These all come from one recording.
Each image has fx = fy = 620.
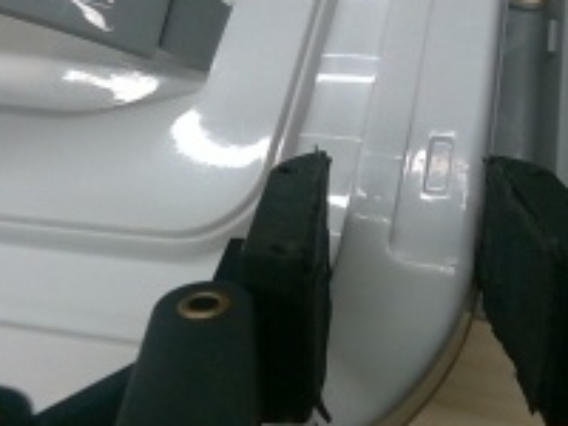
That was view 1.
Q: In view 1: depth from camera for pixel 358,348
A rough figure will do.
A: 10cm
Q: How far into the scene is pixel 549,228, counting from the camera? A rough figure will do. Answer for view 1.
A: 7cm
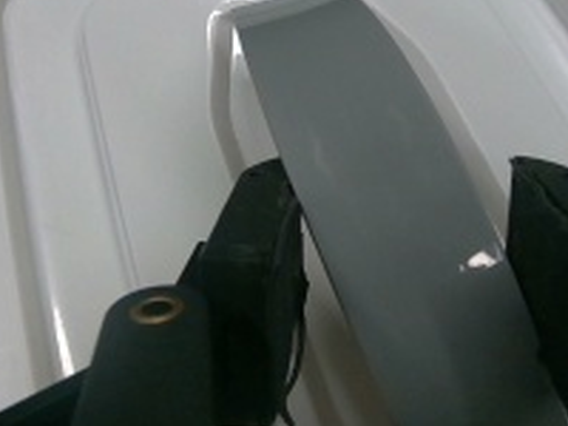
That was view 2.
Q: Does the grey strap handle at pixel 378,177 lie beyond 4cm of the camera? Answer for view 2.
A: yes
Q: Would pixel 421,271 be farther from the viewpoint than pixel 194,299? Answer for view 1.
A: yes
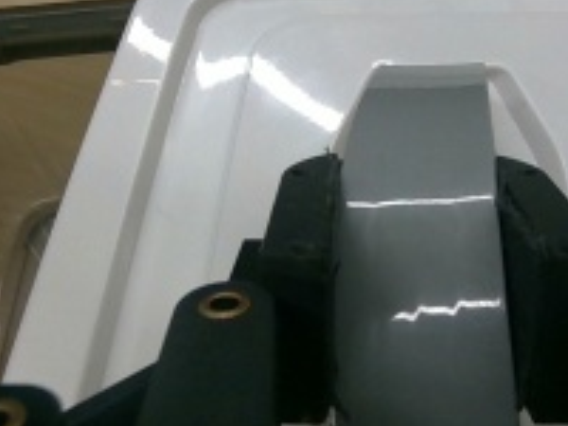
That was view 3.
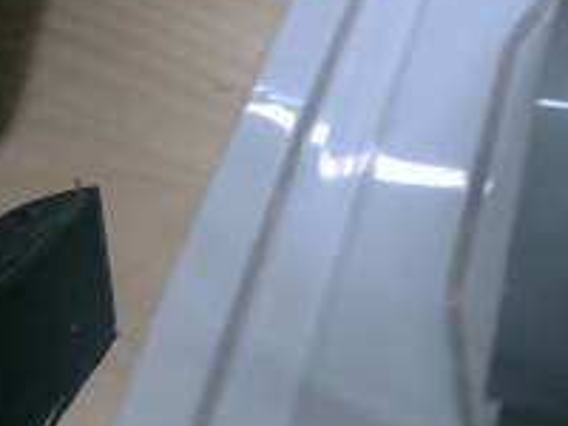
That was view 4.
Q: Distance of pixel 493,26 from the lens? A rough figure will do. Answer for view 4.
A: 17cm
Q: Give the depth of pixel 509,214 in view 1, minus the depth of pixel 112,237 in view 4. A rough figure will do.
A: -8cm
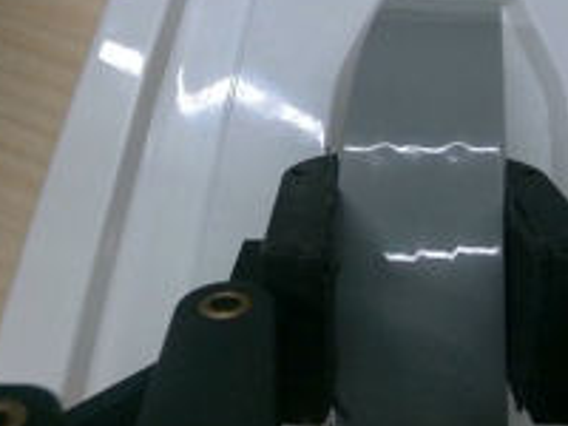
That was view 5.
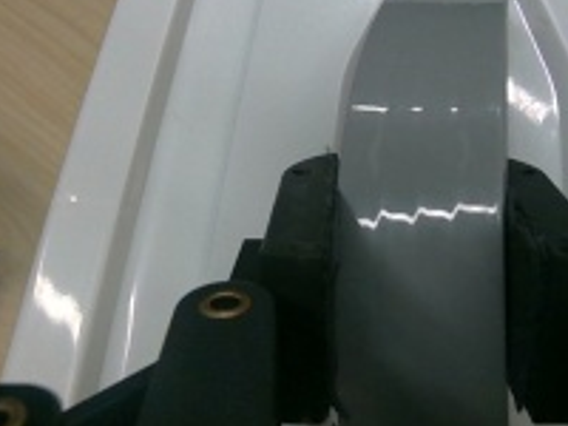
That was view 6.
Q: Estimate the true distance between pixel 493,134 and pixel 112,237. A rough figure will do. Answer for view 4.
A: 10cm
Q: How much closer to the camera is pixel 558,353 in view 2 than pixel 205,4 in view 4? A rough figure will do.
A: 11cm
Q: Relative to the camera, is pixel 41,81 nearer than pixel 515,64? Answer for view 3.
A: no
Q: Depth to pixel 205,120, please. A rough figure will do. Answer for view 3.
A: 16cm
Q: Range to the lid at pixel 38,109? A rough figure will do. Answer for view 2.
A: 16cm
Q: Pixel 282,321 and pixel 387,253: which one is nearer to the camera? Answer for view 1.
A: pixel 282,321
